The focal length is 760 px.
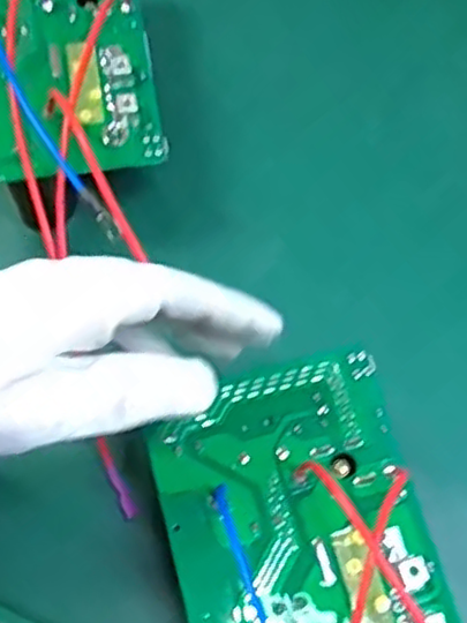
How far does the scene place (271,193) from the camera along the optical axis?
17.99 inches

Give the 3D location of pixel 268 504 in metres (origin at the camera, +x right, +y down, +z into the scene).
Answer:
(0.015, 0.085, 0.324)

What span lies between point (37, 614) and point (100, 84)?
27.1 cm

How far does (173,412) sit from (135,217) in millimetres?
170

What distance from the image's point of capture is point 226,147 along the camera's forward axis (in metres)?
0.457

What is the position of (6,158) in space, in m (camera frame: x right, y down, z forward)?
(-0.113, -0.074, 0.389)

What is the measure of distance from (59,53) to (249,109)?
0.386 ft

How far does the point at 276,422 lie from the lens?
1.122ft

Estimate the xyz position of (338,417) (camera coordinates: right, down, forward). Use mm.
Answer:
(48, 50, 344)

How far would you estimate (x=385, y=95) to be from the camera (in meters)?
0.489

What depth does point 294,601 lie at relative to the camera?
1.016ft

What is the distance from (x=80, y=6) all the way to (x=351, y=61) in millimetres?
170

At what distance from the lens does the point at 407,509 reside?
1.072 feet

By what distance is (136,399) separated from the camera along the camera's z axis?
269 mm

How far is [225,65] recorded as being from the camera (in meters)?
0.484

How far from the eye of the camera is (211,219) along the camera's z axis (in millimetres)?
437

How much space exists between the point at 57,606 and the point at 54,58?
28.3 centimetres

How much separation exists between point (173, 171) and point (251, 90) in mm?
85
